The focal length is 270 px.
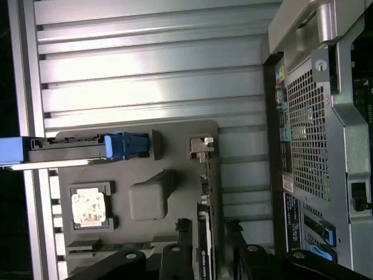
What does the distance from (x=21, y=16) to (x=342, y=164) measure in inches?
17.13

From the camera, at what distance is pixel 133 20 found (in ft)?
1.182

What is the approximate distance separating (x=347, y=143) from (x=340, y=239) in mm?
73

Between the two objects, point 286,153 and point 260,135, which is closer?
point 286,153

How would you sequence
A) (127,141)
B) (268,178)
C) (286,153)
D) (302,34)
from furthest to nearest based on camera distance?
(268,178) → (286,153) → (302,34) → (127,141)

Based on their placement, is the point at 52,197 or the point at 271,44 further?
the point at 52,197

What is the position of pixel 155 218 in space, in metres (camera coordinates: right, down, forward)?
(-0.025, 0.063, 0.209)

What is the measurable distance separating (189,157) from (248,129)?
0.093 m

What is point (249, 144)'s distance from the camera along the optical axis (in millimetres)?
346

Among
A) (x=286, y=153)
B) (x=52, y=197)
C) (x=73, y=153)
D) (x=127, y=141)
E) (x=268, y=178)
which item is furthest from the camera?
(x=52, y=197)

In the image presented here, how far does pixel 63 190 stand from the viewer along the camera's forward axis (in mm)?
358

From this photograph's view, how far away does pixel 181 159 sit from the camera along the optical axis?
1.146ft

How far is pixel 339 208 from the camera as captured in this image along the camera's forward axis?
0.188m

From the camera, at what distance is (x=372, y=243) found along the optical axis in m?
0.174

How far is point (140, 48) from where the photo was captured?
14.14 inches

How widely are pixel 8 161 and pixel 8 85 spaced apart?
1271 millimetres

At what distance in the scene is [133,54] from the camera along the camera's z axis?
0.360 meters

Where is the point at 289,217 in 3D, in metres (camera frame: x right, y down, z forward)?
(0.130, 0.098, 0.326)

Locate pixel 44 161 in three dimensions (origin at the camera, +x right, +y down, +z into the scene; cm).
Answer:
(-11.1, 1.7, 20.7)

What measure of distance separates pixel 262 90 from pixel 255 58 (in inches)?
1.70

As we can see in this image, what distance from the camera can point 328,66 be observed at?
0.633 ft

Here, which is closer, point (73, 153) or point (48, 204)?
point (73, 153)

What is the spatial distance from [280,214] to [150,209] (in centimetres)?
19.4
